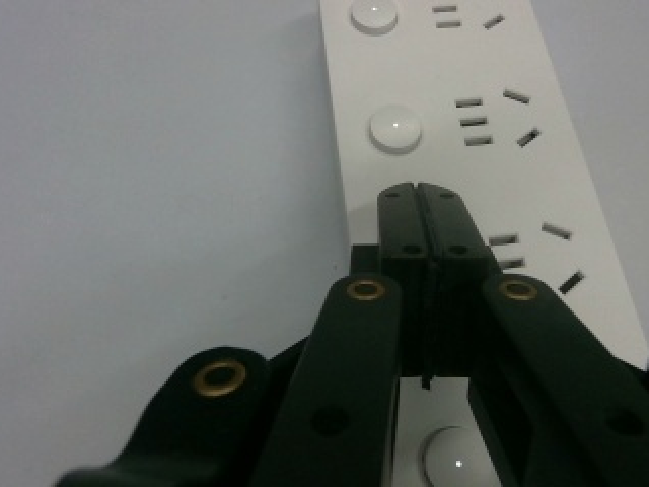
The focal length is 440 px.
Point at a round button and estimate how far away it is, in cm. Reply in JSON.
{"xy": [396, 128], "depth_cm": 12.2}
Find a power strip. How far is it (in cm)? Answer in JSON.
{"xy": [562, 203], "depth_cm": 11.8}
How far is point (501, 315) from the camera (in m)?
0.070
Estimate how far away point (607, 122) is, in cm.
16.5
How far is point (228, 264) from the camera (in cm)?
14.0
